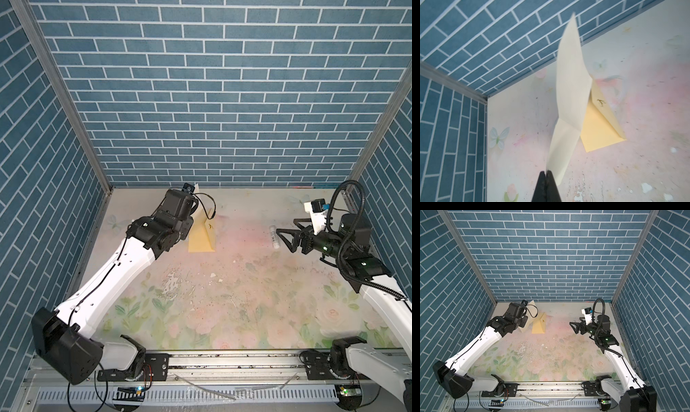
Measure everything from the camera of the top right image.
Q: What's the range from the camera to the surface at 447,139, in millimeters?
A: 374 mm.
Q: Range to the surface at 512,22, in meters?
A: 0.378 m.
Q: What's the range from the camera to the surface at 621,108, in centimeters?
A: 34.7 cm.
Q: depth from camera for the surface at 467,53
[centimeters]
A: 40.9 cm.
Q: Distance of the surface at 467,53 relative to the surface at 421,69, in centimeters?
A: 16.7 cm.
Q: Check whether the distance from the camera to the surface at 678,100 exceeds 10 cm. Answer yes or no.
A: Yes.
